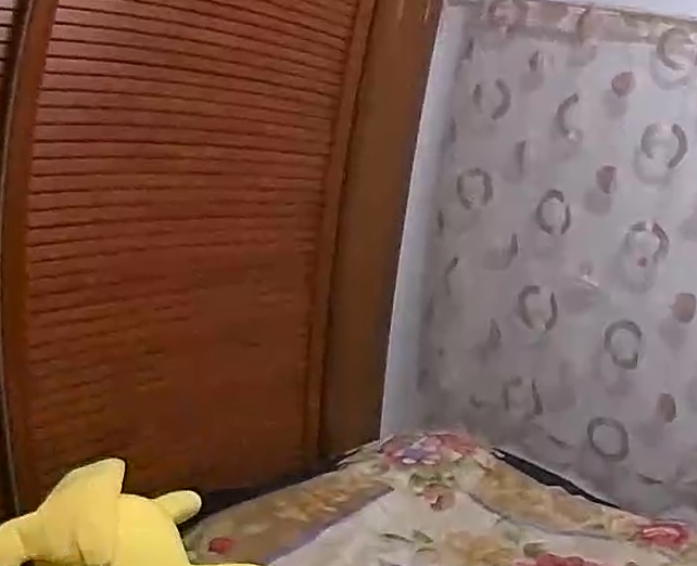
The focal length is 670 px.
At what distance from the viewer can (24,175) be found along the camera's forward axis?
36.04 inches

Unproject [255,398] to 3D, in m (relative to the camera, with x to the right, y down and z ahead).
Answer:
(-0.192, 0.225, 1.352)

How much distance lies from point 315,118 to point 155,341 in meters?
0.532

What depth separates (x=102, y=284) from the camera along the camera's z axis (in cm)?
105.6

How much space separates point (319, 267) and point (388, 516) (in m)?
0.539

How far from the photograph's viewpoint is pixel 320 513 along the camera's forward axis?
1.190m

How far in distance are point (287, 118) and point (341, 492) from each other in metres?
0.741

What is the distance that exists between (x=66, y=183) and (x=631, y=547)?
1220mm

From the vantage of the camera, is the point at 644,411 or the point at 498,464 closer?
the point at 498,464

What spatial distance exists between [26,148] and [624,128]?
1699 mm

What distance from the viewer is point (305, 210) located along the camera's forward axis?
54.40 inches

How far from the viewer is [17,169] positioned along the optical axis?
0.905 meters

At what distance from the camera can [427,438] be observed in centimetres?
156.5

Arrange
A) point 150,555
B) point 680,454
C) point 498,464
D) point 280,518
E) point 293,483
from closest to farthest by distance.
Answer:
1. point 150,555
2. point 280,518
3. point 293,483
4. point 498,464
5. point 680,454

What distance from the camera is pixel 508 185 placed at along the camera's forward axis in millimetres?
2224

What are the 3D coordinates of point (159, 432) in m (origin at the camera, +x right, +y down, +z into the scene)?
(-0.353, 0.247, 1.174)

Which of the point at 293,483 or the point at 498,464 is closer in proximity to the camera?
the point at 293,483

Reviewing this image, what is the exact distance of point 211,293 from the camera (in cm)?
123.5

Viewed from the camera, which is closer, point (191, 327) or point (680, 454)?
point (191, 327)

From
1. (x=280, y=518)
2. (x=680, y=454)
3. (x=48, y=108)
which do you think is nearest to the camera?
(x=48, y=108)

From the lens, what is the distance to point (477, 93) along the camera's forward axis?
230.8cm

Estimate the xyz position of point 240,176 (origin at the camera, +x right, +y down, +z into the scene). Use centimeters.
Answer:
(-20.7, -20.4, 124.0)

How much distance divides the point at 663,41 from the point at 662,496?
4.861ft
